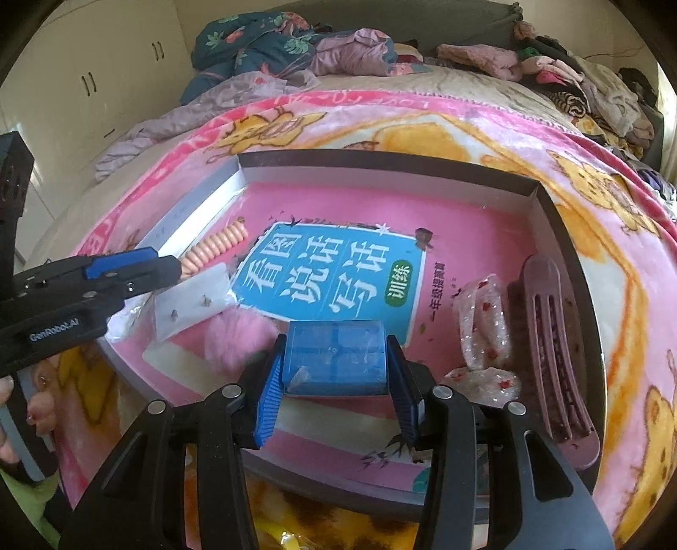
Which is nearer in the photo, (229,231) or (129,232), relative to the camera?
(229,231)

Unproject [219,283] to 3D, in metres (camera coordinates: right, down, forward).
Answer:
(-0.077, 0.004, 0.159)

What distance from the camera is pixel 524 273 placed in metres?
0.106

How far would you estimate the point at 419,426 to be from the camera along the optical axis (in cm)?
6.5

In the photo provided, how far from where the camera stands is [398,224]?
0.626ft

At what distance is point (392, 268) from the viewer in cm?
16.0

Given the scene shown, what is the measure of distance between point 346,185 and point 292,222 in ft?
0.208

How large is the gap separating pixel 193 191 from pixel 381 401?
0.748ft

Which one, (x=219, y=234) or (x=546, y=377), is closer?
(x=546, y=377)

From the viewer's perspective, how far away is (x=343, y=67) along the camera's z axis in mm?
854

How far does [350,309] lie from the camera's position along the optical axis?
0.148 meters

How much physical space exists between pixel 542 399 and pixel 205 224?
0.279 meters

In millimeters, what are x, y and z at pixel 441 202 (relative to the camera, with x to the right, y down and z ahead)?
(90, -65, 203)

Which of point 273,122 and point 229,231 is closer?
point 229,231

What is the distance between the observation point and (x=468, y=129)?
1.048ft

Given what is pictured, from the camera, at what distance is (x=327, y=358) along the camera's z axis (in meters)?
0.101

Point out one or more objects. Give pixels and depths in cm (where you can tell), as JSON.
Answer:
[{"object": "orange spiral hair tie", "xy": [216, 248]}, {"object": "shallow grey-walled box", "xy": [562, 236]}, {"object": "pink fluffy clip", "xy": [237, 334], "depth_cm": 10.9}, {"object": "clear dotted bow", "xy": [482, 321]}, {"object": "small translucent blue case", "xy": [336, 358], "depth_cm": 10.1}]

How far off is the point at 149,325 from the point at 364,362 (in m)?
0.162
